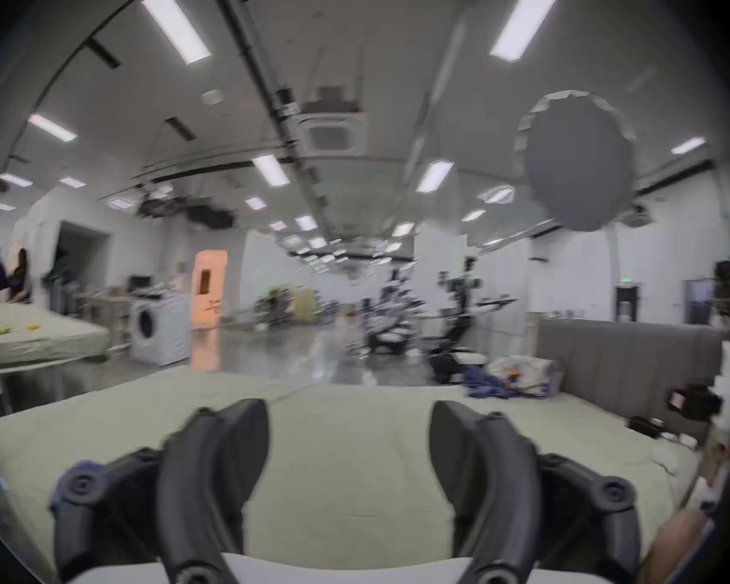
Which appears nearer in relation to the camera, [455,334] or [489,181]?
[455,334]

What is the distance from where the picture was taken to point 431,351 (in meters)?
2.947

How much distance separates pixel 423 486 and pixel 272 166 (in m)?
5.102

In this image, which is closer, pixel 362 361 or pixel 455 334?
pixel 455 334

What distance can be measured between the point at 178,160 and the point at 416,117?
6728mm

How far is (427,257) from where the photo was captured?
20.891 ft

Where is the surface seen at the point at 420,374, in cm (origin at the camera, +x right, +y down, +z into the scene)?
(73.7, 108.4, 304.2)

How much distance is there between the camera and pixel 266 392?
0.876 metres

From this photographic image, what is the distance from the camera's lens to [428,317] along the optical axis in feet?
13.054

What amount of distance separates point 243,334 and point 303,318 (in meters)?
2.472

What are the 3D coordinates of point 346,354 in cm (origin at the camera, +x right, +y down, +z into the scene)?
(-32.4, 112.8, 425.0)

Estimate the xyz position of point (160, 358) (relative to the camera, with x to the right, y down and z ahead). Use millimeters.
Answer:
(-2294, 745, 2007)

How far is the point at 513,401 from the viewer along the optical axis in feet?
2.772

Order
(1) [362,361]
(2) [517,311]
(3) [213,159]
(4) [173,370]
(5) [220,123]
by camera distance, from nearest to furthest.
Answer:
(4) [173,370], (2) [517,311], (1) [362,361], (5) [220,123], (3) [213,159]

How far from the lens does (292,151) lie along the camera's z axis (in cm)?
406.0

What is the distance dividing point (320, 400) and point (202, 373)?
62.3 centimetres

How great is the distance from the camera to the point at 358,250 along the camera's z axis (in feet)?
27.135

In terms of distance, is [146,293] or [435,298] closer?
[146,293]

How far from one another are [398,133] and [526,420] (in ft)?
20.717

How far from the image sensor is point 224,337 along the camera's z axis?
4.875 metres

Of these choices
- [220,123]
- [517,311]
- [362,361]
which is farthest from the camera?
[220,123]

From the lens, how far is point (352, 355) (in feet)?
13.575

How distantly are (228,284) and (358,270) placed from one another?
425.1cm
